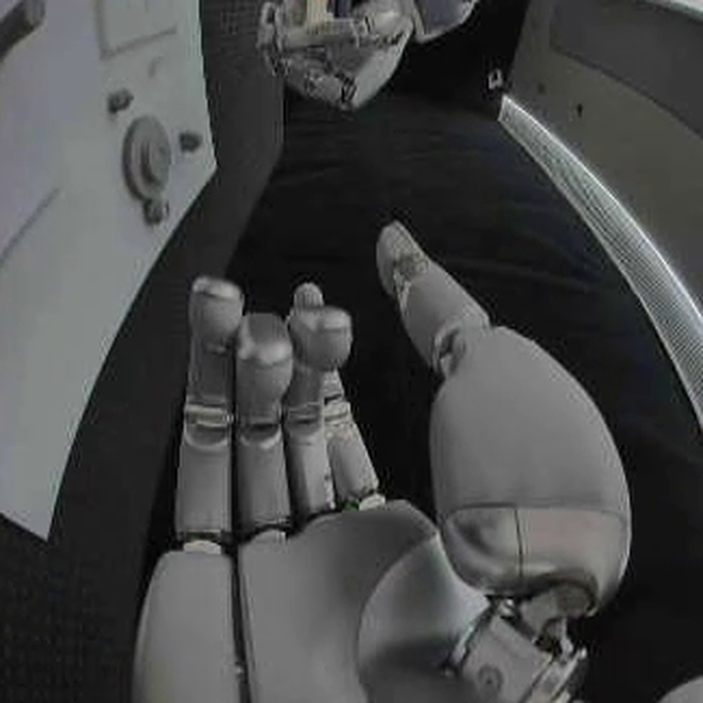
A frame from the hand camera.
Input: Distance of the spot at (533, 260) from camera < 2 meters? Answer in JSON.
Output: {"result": true}
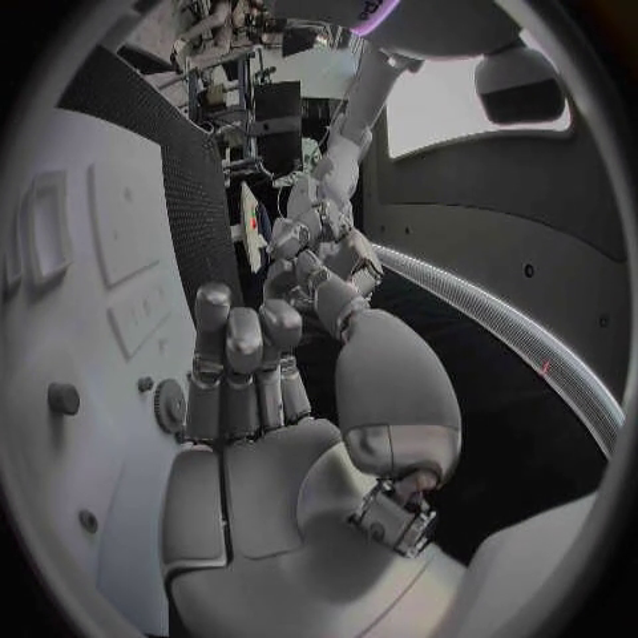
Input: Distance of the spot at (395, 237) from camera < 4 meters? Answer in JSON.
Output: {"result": true}
